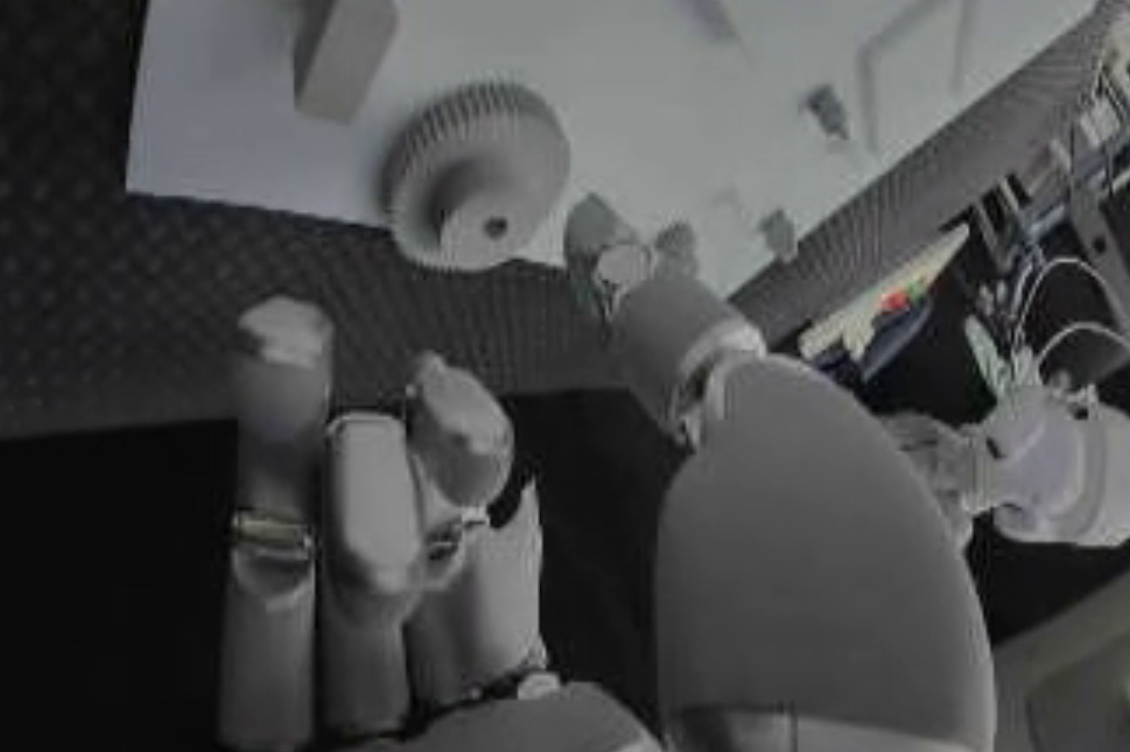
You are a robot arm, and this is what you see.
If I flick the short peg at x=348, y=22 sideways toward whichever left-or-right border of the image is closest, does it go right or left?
left
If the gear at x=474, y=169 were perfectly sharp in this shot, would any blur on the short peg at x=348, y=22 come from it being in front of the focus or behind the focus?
in front of the focus
